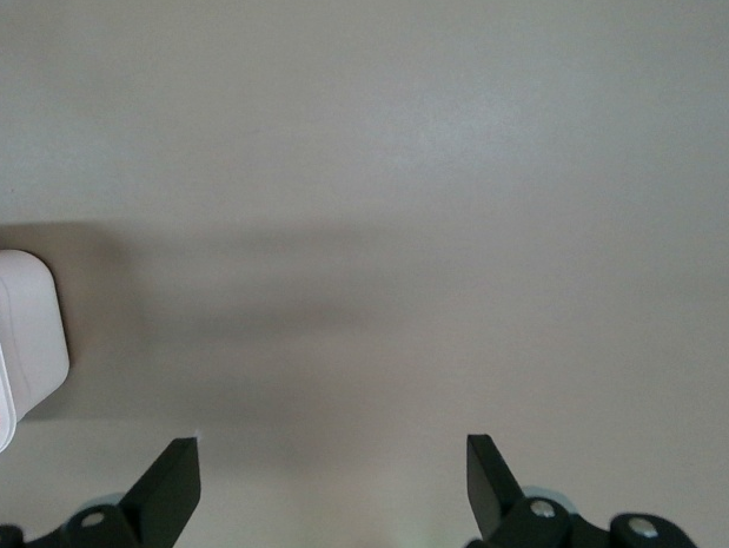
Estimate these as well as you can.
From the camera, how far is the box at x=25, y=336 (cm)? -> 51.3
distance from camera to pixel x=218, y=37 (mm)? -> 520
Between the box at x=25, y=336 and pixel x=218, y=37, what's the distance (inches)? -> 16.0
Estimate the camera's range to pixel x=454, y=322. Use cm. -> 58.1
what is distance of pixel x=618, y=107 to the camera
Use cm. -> 51.8
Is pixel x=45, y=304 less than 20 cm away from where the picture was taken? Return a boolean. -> False
